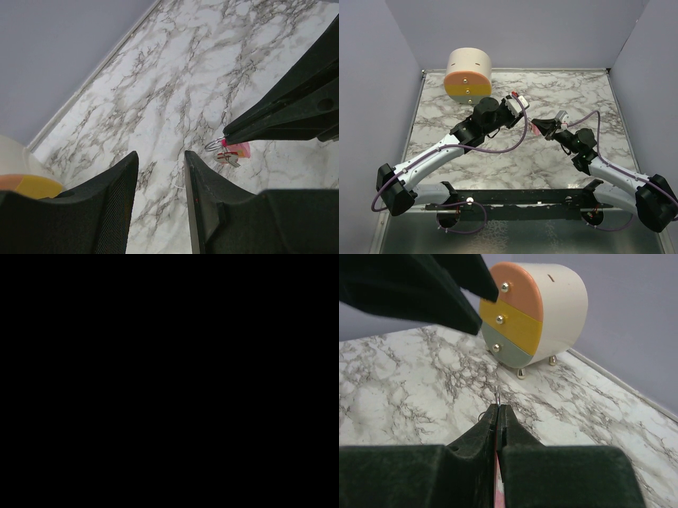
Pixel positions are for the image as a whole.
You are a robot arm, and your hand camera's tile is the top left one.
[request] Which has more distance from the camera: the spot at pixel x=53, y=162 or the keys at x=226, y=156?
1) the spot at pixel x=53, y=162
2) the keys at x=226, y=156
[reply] 1) the spot at pixel x=53, y=162
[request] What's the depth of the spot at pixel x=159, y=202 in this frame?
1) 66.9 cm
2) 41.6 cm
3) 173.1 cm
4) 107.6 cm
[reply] 2) 41.6 cm
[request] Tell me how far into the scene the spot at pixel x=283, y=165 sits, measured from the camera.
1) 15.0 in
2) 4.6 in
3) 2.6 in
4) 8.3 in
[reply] 1) 15.0 in
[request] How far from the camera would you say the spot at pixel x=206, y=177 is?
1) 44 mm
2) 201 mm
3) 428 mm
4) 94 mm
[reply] 4) 94 mm
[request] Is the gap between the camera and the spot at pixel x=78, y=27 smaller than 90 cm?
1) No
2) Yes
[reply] 2) Yes
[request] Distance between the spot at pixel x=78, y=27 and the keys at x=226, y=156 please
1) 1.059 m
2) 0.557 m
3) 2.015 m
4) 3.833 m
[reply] 2) 0.557 m
